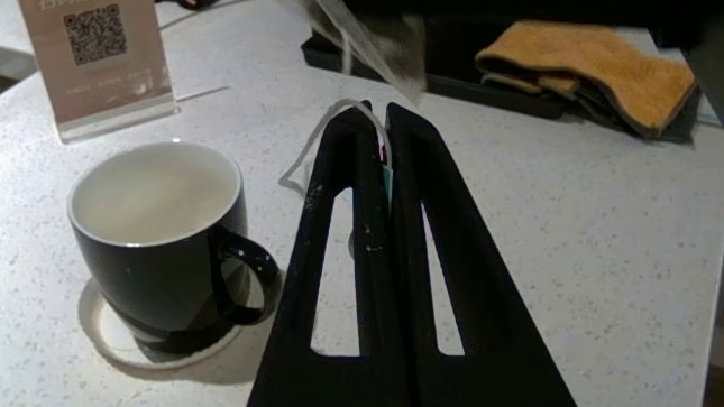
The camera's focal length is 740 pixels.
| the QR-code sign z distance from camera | 0.572 m |
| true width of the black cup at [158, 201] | 0.082 m |
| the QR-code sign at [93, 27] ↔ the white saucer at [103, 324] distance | 0.250 m |
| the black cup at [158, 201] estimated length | 0.118 m |
